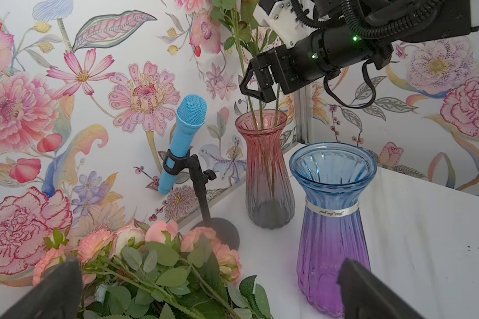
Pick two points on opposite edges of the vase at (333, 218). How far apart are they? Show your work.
True size ≈ 22.8 cm
Edges: (333, 142), (333, 316)
Size in the image = 316 − 142 = 174 px
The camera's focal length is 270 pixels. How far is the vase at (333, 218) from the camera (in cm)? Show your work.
Distance from the camera = focal length × true size / size in the image = 270 × 22.8 / 174 = 35.4 cm
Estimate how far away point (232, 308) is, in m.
0.364
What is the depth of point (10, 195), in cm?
43.0
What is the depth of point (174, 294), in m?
0.377
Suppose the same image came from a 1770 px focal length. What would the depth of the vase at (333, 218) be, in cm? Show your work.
Distance from the camera = focal length × true size / size in the image = 1770 × 22.8 / 174 = 231.9 cm
